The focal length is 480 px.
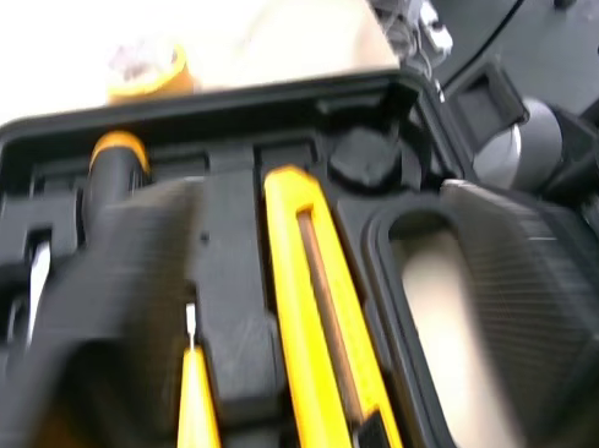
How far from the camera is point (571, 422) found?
6.7 centimetres

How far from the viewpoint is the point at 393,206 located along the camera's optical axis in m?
0.18

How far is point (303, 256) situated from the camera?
0.561 ft

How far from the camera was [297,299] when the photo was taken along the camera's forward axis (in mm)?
160

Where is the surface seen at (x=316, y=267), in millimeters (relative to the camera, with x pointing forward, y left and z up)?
(171, -6, -15)

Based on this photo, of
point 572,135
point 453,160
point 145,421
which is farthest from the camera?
point 572,135

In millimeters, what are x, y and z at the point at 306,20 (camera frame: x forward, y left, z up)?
(298, -4, 128)

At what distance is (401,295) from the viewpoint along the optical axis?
6.48 inches

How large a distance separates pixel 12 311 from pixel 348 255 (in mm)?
120

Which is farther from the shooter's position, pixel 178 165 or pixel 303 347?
pixel 178 165

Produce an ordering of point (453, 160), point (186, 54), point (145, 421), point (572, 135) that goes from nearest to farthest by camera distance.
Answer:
point (145, 421) < point (453, 160) < point (186, 54) < point (572, 135)

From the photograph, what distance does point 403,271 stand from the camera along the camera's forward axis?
0.615ft

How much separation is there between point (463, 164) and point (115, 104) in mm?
144

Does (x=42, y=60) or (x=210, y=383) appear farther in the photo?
(x=42, y=60)

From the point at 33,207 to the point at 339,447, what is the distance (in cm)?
14.3

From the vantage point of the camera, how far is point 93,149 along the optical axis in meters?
0.20

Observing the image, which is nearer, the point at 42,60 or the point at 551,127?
the point at 42,60

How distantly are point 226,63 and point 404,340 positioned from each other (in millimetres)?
192

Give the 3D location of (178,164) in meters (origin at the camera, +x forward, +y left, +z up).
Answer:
(0.207, 0.052, 0.026)

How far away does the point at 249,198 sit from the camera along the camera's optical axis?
0.19 metres

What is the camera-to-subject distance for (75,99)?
0.863 ft

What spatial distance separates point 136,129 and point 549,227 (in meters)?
0.17

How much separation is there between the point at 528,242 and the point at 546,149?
33.2 cm
